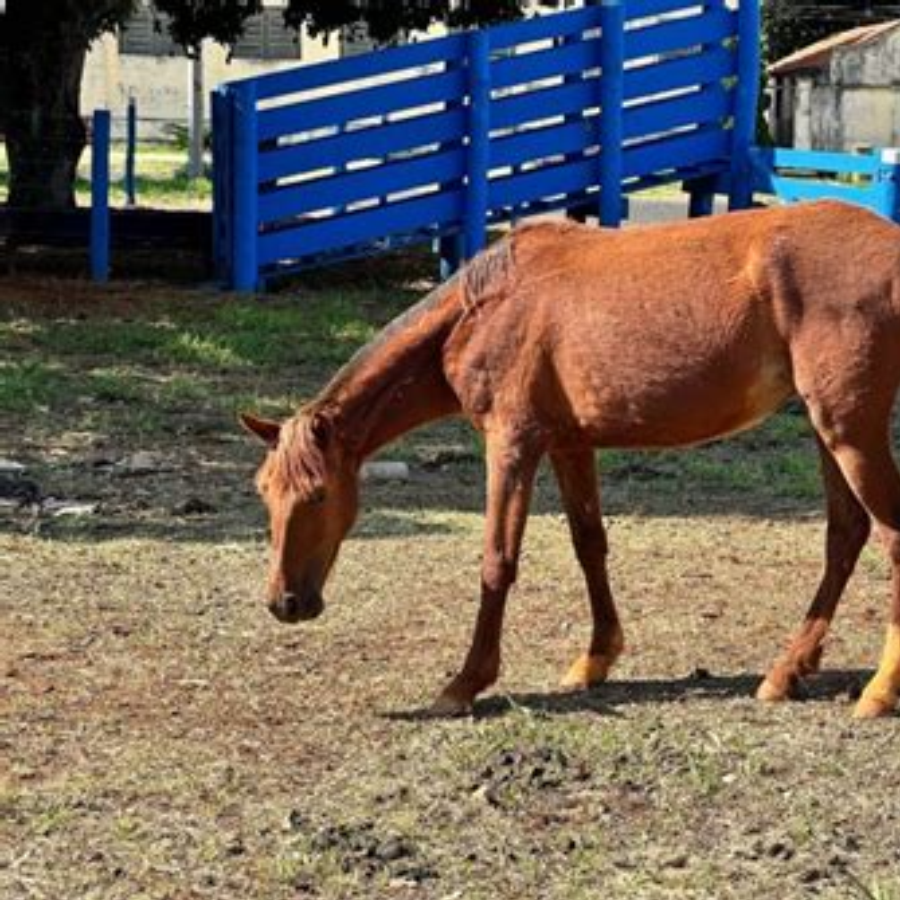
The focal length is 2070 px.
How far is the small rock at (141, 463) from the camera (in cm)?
1030.1
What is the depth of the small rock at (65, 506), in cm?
923.4
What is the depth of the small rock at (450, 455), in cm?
1085.9
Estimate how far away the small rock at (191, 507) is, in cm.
937.5
